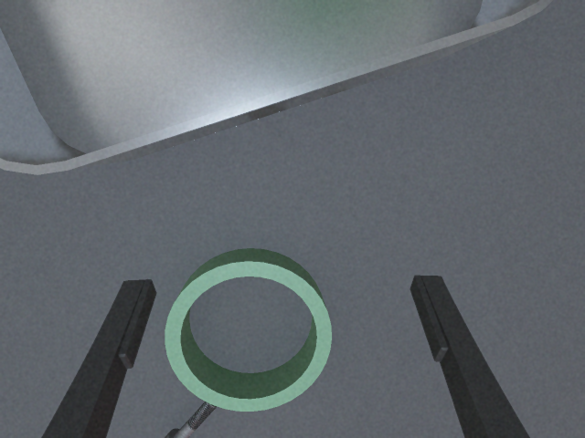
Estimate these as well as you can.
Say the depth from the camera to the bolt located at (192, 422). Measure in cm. 22.7 cm
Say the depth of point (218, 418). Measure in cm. 24.0 cm
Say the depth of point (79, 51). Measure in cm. 18.5 cm
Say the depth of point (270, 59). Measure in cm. 19.2 cm
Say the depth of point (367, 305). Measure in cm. 23.0 cm
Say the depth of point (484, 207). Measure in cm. 22.1 cm
